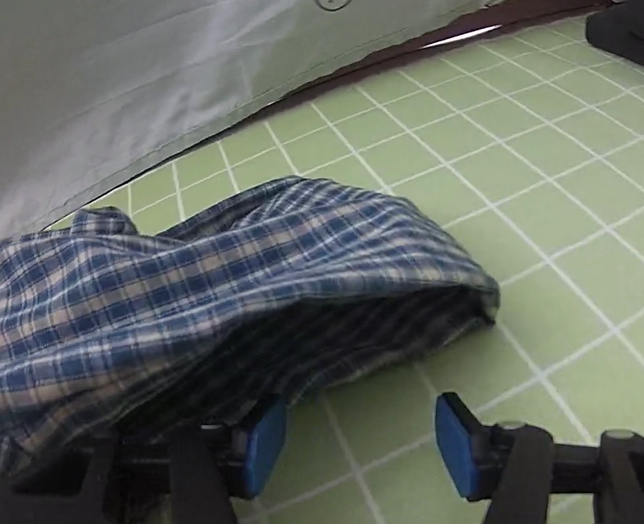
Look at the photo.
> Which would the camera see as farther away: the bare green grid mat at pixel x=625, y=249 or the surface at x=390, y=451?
the bare green grid mat at pixel x=625, y=249
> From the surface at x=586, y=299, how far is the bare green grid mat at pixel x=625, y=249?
1.4 inches
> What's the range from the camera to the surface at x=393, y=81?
14.4 inches
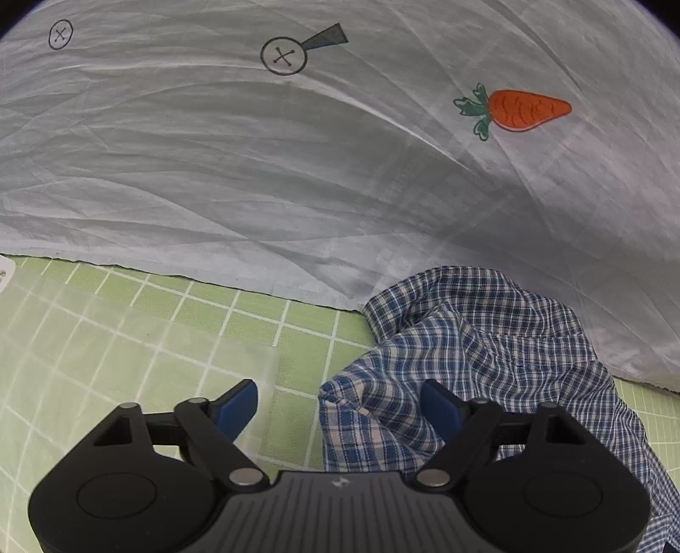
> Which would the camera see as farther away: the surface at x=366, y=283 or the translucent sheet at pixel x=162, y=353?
the surface at x=366, y=283
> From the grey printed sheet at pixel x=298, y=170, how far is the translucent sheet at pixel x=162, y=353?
6.0 inches
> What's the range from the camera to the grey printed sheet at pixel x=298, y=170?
7.8 inches
